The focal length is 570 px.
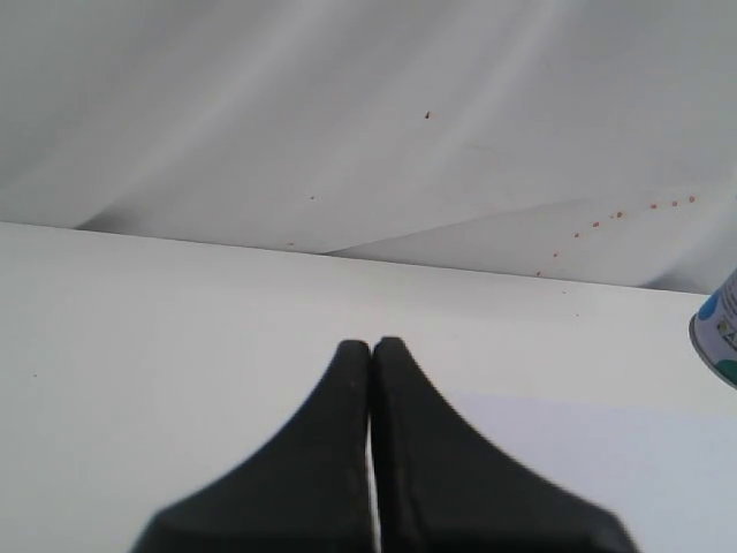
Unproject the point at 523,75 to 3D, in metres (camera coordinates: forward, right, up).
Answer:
(0.599, 0.165, 0.184)

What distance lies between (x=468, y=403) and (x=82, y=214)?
1.638 feet

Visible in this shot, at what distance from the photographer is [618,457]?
45.7 centimetres

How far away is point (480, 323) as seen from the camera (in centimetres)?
61.3

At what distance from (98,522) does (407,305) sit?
1.192 feet

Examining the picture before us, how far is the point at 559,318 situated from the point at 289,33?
1.394 ft

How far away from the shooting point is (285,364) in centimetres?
50.4

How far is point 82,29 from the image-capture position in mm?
565

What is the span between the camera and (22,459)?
0.379 m

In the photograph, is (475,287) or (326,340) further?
(475,287)

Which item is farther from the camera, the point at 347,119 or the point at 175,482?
the point at 347,119

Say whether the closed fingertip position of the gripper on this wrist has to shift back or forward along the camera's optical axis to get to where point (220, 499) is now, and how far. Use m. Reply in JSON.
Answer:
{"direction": "back", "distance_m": 0.060}

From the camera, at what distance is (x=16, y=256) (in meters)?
0.609

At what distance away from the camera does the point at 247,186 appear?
26.18 inches

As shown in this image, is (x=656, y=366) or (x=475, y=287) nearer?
(x=656, y=366)

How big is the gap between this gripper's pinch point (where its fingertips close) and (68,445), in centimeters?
35.9

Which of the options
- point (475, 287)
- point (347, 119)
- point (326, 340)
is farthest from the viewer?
point (475, 287)

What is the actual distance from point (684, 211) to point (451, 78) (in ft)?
1.126

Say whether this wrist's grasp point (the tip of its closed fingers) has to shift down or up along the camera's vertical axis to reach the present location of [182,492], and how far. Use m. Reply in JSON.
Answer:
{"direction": "down", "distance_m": 0.126}

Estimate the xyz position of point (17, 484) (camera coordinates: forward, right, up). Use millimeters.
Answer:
(362, -220, -147)

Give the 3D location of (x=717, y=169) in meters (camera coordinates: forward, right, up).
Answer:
(0.669, 0.410, 0.095)

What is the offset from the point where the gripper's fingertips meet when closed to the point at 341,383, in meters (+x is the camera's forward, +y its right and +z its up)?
(-0.025, -0.006, 0.010)

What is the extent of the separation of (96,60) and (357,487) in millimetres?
625

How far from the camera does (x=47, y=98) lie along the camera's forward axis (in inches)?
23.68

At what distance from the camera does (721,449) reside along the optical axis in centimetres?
48.3

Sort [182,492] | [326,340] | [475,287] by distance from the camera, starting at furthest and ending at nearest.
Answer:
[475,287] > [326,340] > [182,492]

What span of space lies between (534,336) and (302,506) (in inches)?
22.89
